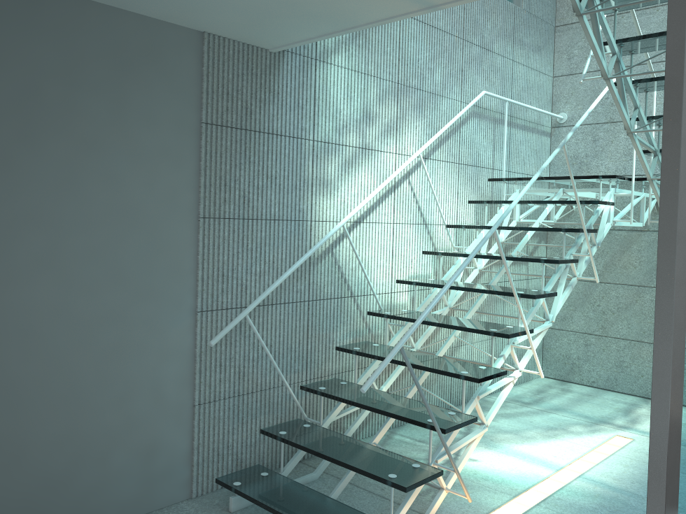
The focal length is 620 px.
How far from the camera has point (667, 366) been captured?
0.99 metres

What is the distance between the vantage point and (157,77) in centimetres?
247

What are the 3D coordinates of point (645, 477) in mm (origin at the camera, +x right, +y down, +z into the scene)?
(1492, 1086, 3091)

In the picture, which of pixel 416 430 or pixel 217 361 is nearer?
pixel 217 361

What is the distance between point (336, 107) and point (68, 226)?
1499 millimetres

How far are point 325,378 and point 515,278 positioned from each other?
2036 millimetres

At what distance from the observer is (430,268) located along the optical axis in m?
3.87

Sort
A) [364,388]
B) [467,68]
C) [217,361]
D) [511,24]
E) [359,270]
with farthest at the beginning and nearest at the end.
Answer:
[511,24] → [467,68] → [359,270] → [217,361] → [364,388]

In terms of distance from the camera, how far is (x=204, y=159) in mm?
2644

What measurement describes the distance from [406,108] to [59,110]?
2.00 m

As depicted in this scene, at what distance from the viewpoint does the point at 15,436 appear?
2180 millimetres

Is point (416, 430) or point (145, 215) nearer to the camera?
point (145, 215)

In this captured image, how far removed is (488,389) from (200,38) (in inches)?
78.1

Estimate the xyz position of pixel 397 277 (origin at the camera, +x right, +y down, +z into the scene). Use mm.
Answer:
(319, 119, 3646)

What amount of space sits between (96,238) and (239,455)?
1.21m

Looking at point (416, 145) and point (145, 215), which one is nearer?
point (145, 215)

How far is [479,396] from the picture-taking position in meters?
2.73

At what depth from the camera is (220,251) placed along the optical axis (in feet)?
8.95

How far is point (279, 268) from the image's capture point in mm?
2980

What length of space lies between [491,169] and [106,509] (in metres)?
3.16

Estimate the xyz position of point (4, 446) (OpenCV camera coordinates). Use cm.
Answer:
(-116, 65, 216)

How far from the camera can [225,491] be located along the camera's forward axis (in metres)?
2.80

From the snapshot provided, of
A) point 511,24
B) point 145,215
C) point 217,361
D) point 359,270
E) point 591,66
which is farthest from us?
point 591,66
